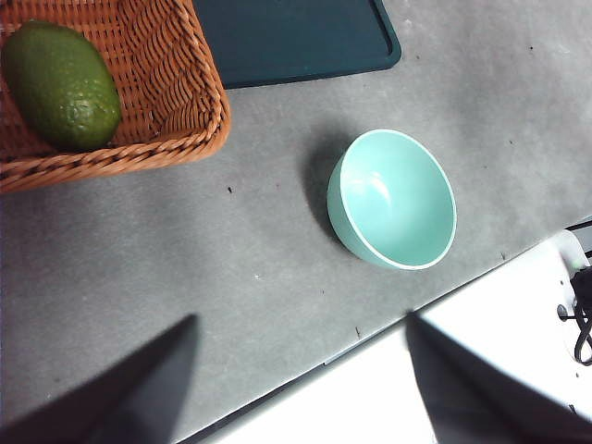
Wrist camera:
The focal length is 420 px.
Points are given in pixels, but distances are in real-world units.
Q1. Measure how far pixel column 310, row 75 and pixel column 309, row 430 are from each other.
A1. roughly 12.1 in

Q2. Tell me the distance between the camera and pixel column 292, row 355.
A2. roughly 12.6 in

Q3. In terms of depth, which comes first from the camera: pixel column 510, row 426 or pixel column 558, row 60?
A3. pixel column 510, row 426

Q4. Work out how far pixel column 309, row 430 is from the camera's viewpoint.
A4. roughly 12.2 in

